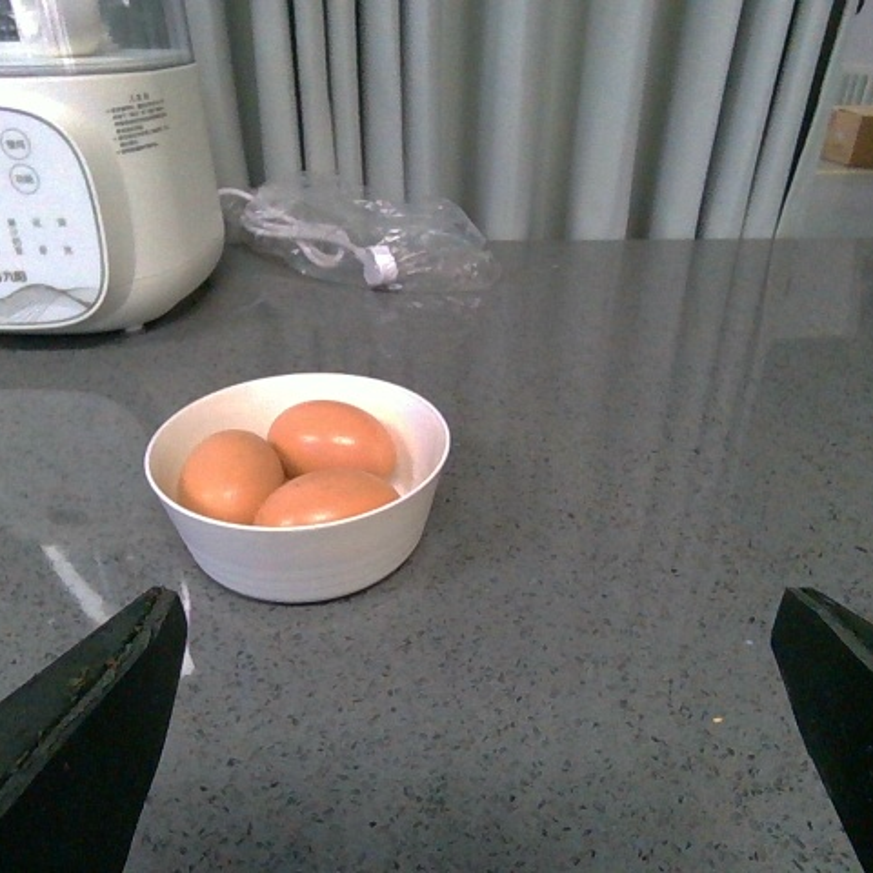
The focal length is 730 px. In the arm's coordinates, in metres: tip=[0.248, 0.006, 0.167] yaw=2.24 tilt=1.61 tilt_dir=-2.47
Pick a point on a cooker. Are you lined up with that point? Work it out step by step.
Cooker: at (26, 182)
Where the gripper would land if it went straight down: below the image
Offset right in the image ≈ -0.227 m
Offset up in the image ≈ 0.353 m
Image right, in the arm's axes = (cos(yaw), sin(yaw)) = (cos(2.24), sin(2.24)) = (-0.620, 0.784)
Image up, in the arm's axes = (-sin(yaw), cos(yaw)) = (-0.784, -0.620)
Move = offset right * image right + offset up * image up = -0.227 * (-0.620, 0.784) + 0.353 * (-0.784, -0.620) = (-0.136, -0.397) m
Goal = tip + move = (0.248, 0.006) + (-0.136, -0.397) = (0.112, -0.391) m
Length of the move = sqrt((-0.136)^2 + (-0.397)^2) = 0.420 m
Lined up (within 0.02 m)? 0.420 >= 0.02, so no
